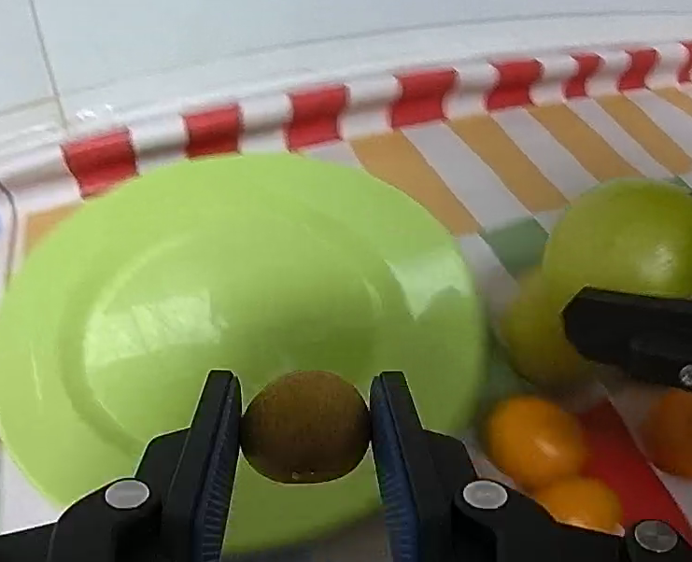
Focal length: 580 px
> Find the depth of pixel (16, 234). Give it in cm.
~30.3 cm
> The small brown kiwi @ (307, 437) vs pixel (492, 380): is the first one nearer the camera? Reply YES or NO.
YES
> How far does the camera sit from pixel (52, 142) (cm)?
~29.7 cm
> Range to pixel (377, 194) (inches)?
~11.6 in
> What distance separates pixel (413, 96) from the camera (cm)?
~36.4 cm
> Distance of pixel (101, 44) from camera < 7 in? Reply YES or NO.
NO
